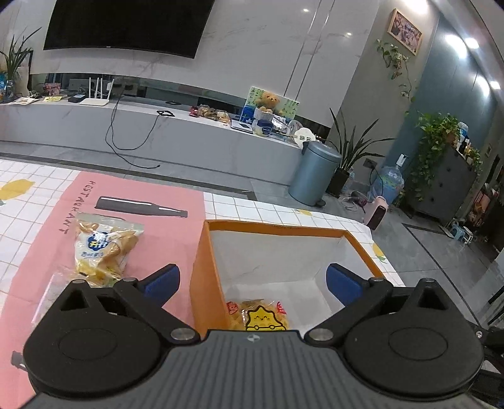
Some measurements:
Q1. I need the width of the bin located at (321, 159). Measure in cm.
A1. 22.3

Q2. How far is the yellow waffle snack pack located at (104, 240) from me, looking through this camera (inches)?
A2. 9.9

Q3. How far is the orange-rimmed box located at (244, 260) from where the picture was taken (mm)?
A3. 289

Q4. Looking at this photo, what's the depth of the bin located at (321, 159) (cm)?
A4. 136.5

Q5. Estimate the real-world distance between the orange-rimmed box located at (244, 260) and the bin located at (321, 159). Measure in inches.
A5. 47.9

